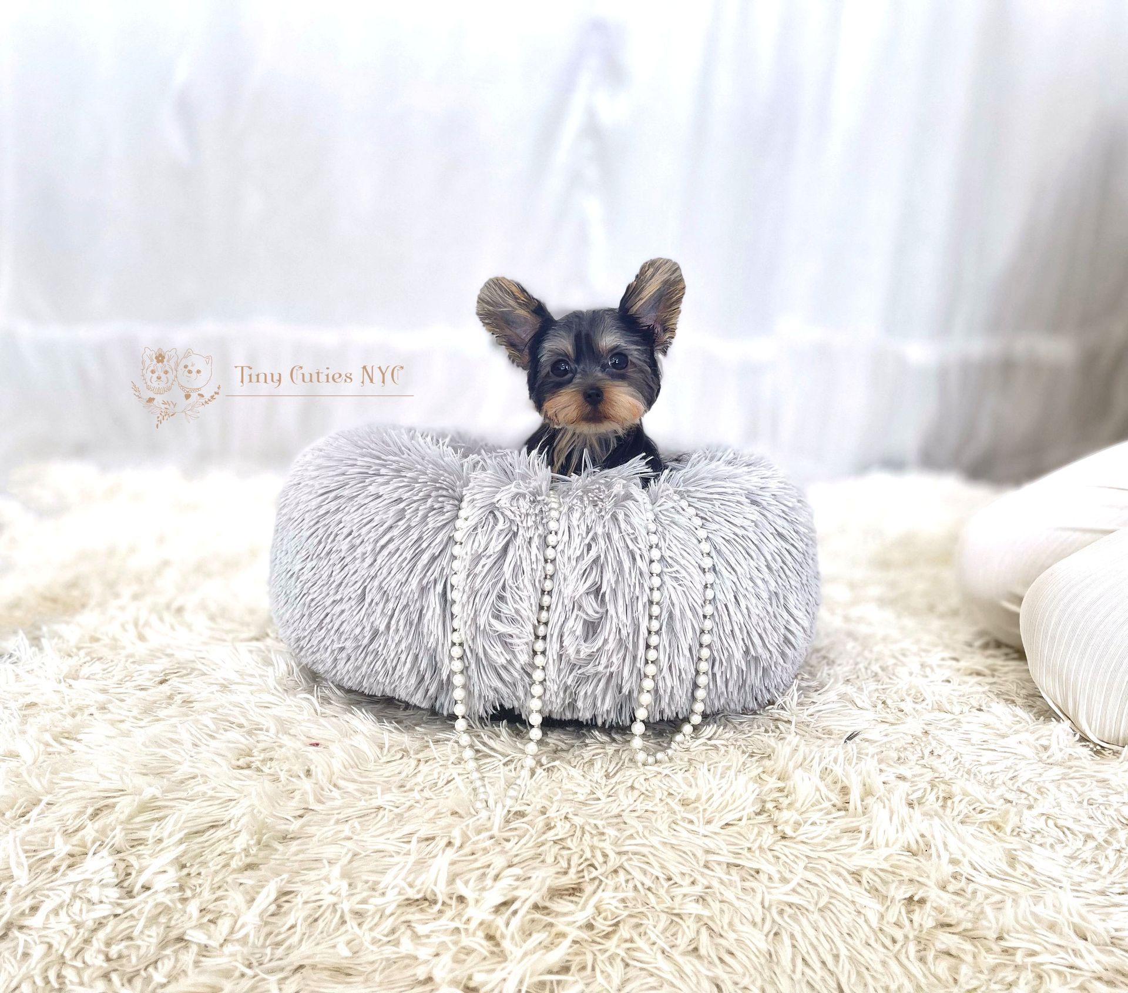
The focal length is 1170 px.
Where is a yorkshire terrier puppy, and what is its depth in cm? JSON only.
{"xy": [590, 367], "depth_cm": 85.1}
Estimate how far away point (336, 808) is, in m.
0.77
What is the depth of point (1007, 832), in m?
0.77
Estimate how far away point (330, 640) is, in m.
0.85
